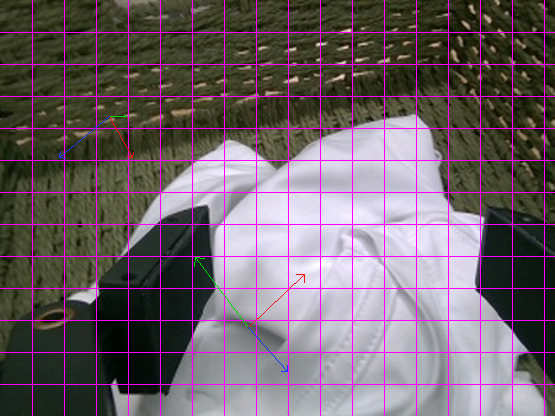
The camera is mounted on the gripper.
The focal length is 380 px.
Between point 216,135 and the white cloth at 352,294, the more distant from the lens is point 216,135.
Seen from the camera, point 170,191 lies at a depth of 168 mm.
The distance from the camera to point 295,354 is 106 mm.
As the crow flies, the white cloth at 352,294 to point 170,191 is 94 mm.
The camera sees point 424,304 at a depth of 113 mm.
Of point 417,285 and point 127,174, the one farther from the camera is point 127,174.
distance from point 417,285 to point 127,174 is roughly 158 mm
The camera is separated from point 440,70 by 213 mm.
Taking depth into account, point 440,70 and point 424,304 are 157 mm apart.
